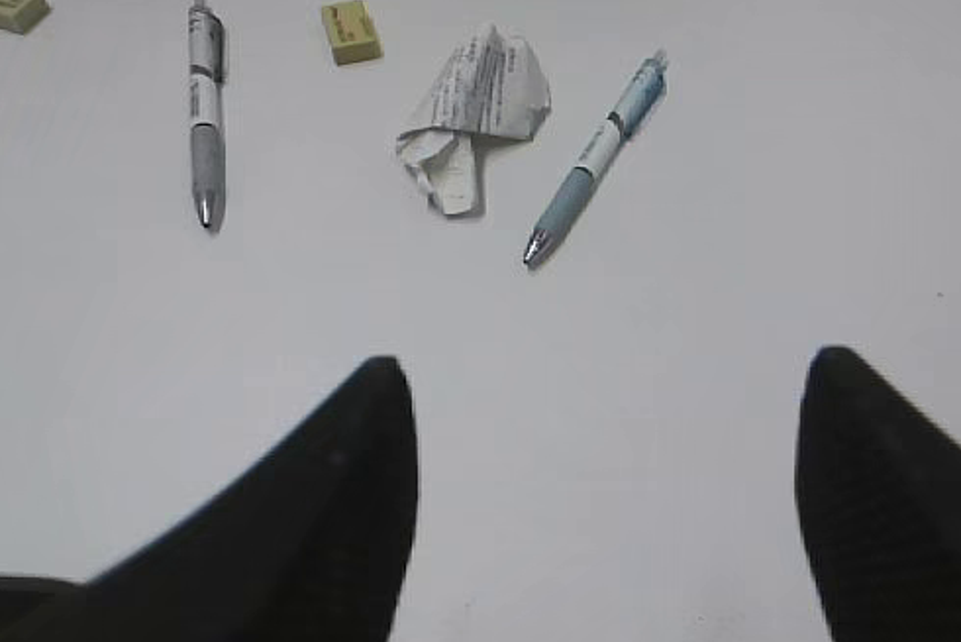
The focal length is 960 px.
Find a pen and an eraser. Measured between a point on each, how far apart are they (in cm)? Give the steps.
Pen: at (648, 85), depth ~ 46.7 cm
Eraser: at (352, 30), depth ~ 47.1 cm
Offset across the image ~ 14.7 cm
Depth offset = 47.1 - 46.7 = 0.4 cm
Total distance = sqrt(offset across the image**2 + depth offset**2) = sqrt(14.7**2 + 0.4**2) = 14.7 cm
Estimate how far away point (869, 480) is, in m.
0.095
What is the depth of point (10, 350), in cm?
36.5
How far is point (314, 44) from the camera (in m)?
0.477
